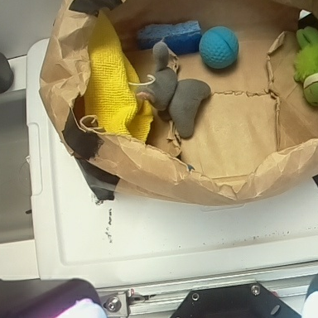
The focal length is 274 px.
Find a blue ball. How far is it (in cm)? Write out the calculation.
Position in the image: (218, 46)
Edges: (199, 48), (237, 48)
Size in the image = 237 - 199 = 38 px
True size: about 4.0 cm
Distance from the camera = focal length * true size / size in the image = 274 * 4.0 / 38 = 28.8 cm
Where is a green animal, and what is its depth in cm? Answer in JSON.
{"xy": [315, 65], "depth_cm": 26.6}
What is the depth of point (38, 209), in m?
0.292
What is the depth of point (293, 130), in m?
0.290
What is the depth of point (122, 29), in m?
0.290
